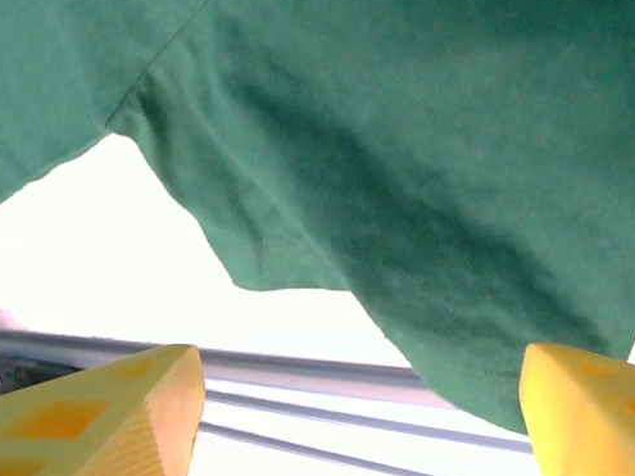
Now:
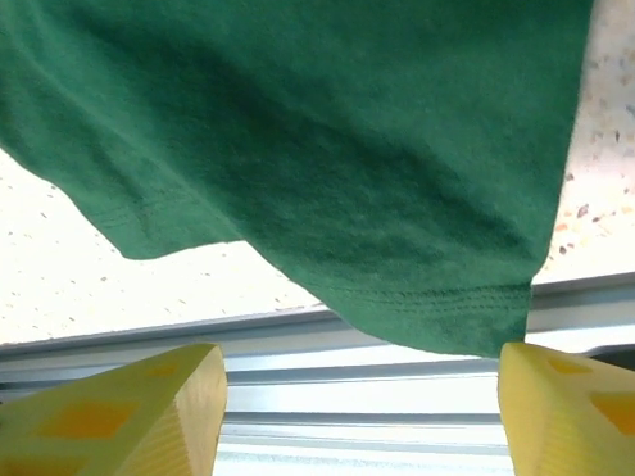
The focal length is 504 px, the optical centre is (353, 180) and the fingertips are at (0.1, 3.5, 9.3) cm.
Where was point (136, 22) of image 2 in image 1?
[293, 102]
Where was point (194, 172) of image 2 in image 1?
[322, 232]
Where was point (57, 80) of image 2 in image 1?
[216, 134]
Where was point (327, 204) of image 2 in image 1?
[430, 280]
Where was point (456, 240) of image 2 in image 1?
[541, 331]
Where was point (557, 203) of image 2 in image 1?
out of view
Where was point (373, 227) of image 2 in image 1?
[468, 307]
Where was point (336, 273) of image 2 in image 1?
[429, 342]
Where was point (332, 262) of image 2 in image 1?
[427, 331]
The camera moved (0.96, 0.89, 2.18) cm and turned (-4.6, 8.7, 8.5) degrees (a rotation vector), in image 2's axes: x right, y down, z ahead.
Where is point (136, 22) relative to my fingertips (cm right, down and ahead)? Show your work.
In image 1: (293, 102)
Lens distortion: small
Without the rotation = (293, 102) rotated by (4.6, -8.7, -8.5) degrees = (197, 73)
Parallax in x = 197 - 136 = 61 px
Pixels from centre = 197 - 353 = -156 px
Depth = (focal length * move right - pixels from centre * move ahead) / parallax = (504 * 0.96 - (-156) * 2.18) / 61 = (483.84 - (-340.08)) / 61 = 823.92 / 61 = 13.5 cm
Right of the camera = (x - centre x) * depth / focal length = (136 - 353) * 13.5 / 504 = -5.8 cm
Down from the camera = (y - centre y) * depth / focal length = (22 - 180) * 13.5 / 504 = -4.2 cm
Offset = (right, down, depth) - fingertips = (-5.8, -4.2, 13.5) - (0.1, 3.5, 9.3) = (-5.9, -7.7, 4.2) cm
Between the fingers? no
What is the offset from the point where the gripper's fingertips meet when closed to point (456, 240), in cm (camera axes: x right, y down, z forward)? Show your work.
In image 1: (541, 331)
Lens distortion: small
Without the rotation = (541, 331) rotated by (4.6, -8.7, -8.5) degrees = (471, 260)
Parallax in y = 260 - 240 = 20 px
Pixels from centre = 260 - 180 = 80 px
Depth = (focal length * move down - pixels from centre * move ahead) / parallax = (504 * 0.89 - 80 * 2.18) / 20 = (448.56 - 174.4) / 20 = 274.16 / 20 = 13.7 cm
Right of the camera = (x - centre x) * depth / focal length = (456 - 353) * 13.7 / 504 = 2.8 cm
Down from the camera = (y - centre y) * depth / focal length = (240 - 180) * 13.7 / 504 = 1.6 cm
Offset = (right, down, depth) - fingertips = (2.8, 1.6, 13.7) - (0.1, 3.5, 9.3) = (2.7, -1.9, 4.4) cm
Between the fingers? no
